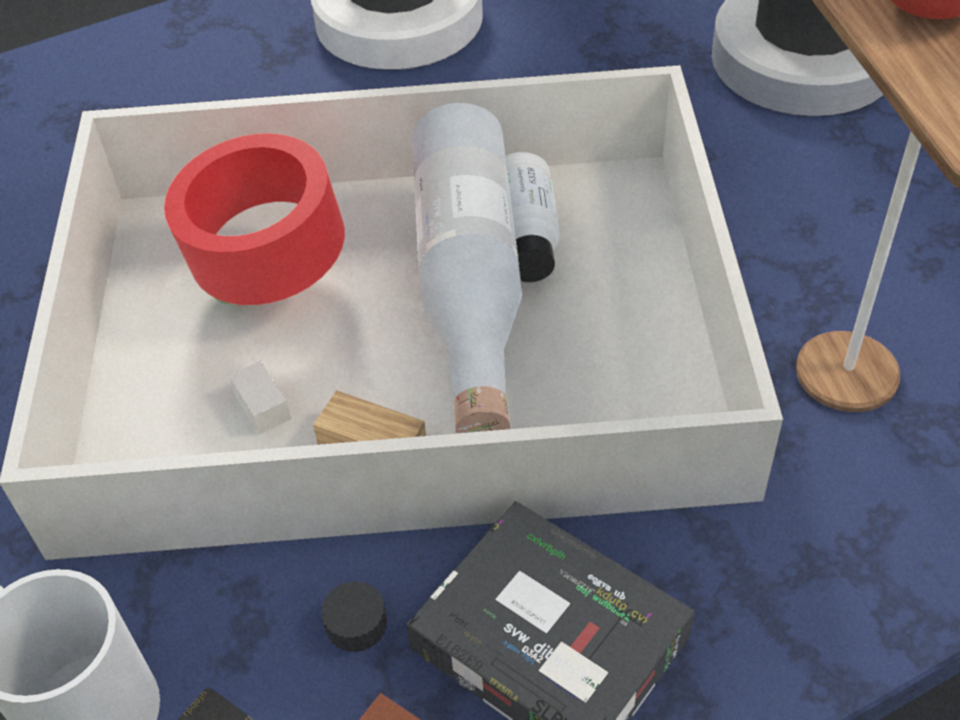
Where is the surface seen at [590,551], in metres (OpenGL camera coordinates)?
(0.057, -0.099, -0.633)

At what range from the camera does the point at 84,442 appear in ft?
2.378

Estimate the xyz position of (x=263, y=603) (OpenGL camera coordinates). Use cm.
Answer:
(-11.6, -13.0, -65.3)

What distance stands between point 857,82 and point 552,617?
480 mm

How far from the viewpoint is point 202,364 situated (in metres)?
0.761

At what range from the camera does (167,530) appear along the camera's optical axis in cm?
66.3

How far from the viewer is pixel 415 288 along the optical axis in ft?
2.610

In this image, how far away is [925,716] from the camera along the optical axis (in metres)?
1.349

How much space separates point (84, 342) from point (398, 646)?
283 mm

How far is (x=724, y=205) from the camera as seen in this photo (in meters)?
0.838

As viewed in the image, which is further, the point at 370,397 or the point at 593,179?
the point at 593,179

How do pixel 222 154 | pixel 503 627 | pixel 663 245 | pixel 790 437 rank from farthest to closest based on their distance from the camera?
pixel 663 245 → pixel 222 154 → pixel 790 437 → pixel 503 627

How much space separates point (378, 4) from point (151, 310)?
0.312 metres

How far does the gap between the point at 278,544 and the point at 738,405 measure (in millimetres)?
269

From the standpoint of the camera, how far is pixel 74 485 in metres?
0.626

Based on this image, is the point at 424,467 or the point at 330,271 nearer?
the point at 424,467

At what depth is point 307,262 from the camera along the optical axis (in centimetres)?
73.4
